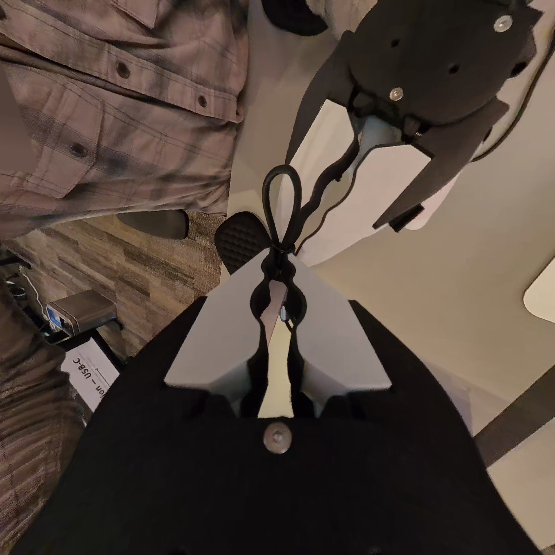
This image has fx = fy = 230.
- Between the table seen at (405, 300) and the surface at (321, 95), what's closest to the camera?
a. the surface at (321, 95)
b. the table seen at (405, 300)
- a
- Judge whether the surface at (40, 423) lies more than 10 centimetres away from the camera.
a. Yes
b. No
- a
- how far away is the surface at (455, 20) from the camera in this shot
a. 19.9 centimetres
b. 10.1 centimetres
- b
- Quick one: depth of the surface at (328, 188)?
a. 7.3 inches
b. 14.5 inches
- b
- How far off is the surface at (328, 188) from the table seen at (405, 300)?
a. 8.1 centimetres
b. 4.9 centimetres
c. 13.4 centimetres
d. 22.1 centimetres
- d
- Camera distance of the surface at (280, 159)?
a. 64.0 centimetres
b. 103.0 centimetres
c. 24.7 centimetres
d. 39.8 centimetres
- d
